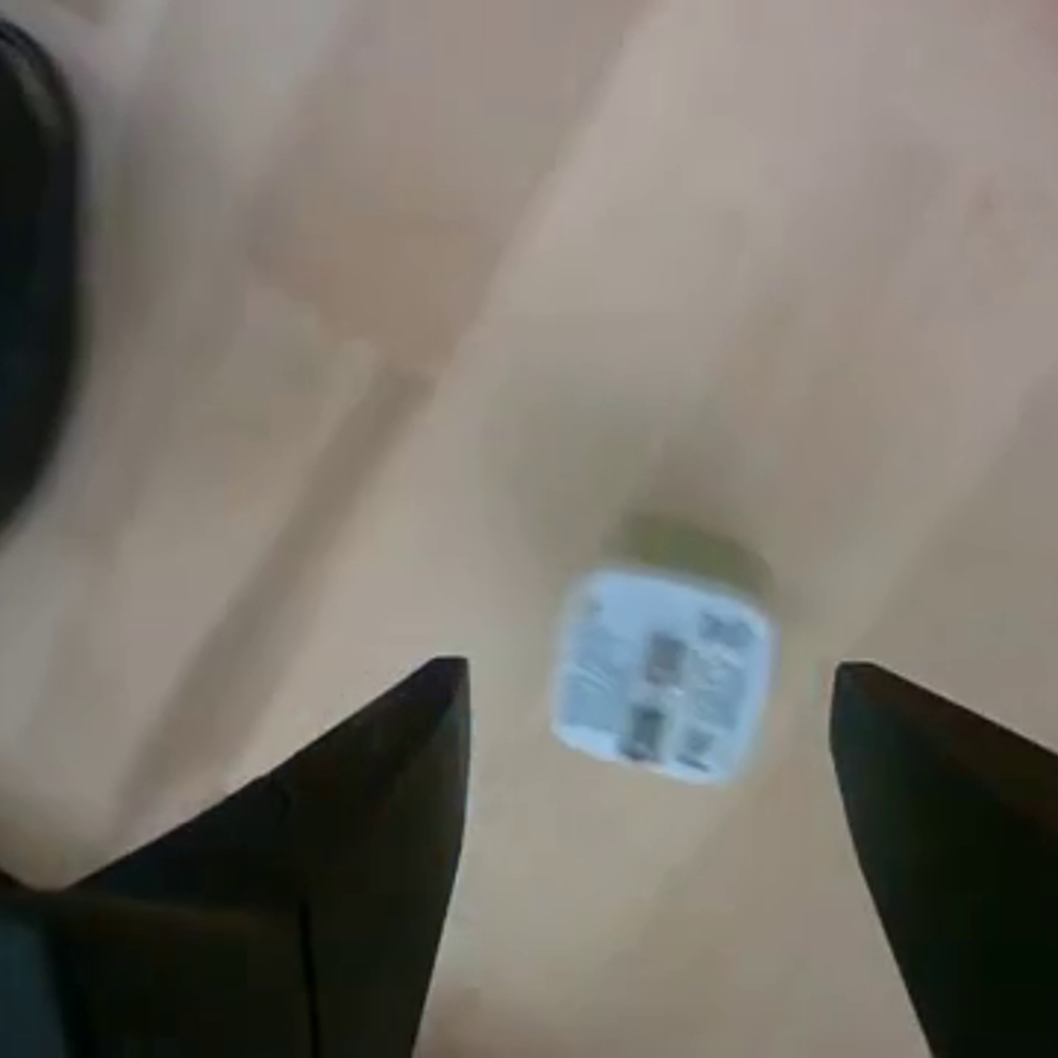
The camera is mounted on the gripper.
Operator: Estimate how far from the lens the green-and-white plug-in charger block is. I need it in cm.
Robot: It's roughly 14.4 centimetres from the lens.
Operator: What's the actual width across the green-and-white plug-in charger block? I need it in cm.
Robot: I'd put it at 3.2 centimetres.
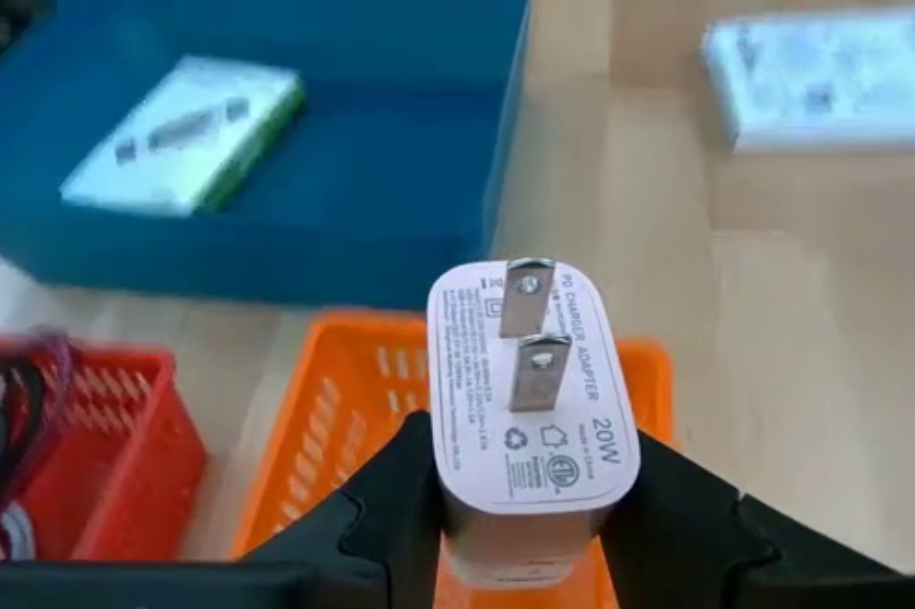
Operator: Estimate how far from the lens the red basket located at (105, 499) is. I need it in cm.
Robot: It's roughly 17.2 centimetres from the lens.
Operator: What's the actual width across the white wall-plug adapter located at (536, 444)? I need it in cm.
Robot: I'd put it at 2.7 centimetres.
